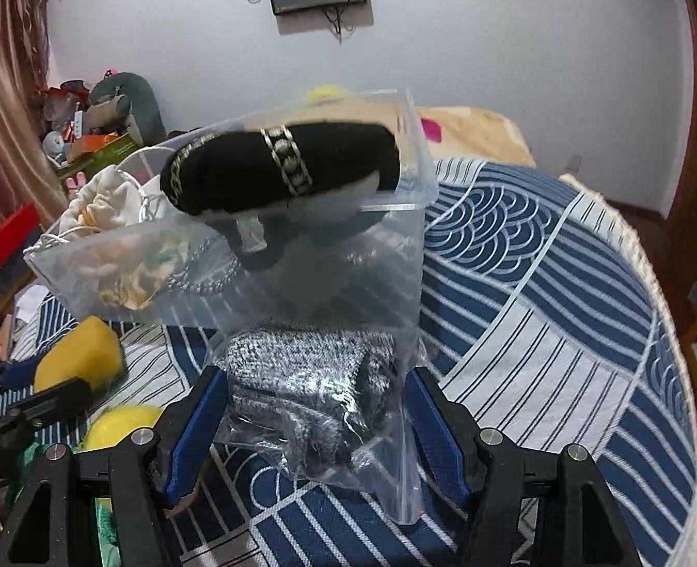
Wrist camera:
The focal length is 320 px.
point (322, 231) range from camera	10cm
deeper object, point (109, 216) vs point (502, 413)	point (109, 216)
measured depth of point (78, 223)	15cm
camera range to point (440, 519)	8cm
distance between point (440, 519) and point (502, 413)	5cm
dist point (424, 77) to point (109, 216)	143cm
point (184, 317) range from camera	15cm
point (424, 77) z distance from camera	118cm
